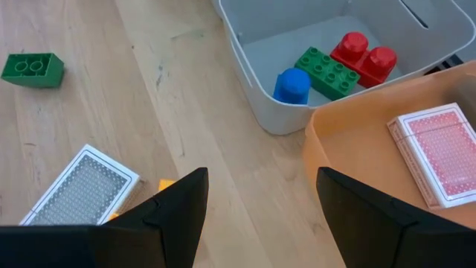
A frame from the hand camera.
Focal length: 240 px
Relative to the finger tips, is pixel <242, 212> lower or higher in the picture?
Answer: lower
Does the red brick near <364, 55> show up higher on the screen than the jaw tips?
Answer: yes
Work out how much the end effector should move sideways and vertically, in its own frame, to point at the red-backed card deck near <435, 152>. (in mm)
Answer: right by 172 mm, down by 37 mm
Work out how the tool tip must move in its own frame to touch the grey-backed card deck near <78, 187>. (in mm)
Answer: left by 156 mm, down by 64 mm, forward by 89 mm
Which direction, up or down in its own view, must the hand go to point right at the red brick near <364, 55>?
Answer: up
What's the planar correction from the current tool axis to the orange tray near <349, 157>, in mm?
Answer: right by 100 mm, down by 49 mm
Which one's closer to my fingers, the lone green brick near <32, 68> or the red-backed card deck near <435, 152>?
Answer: the red-backed card deck
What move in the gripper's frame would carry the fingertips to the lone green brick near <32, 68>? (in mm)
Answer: left by 238 mm, up by 32 mm, forward by 173 mm
